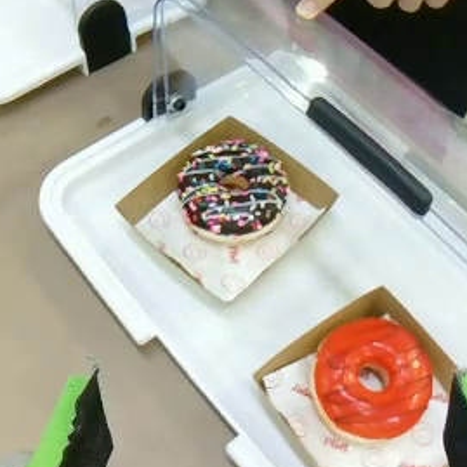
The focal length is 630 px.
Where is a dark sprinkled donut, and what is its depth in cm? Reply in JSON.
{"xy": [233, 184], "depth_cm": 52.6}
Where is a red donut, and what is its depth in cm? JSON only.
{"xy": [372, 348], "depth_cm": 44.9}
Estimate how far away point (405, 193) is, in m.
0.336
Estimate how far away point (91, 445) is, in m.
0.123
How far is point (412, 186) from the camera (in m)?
0.334
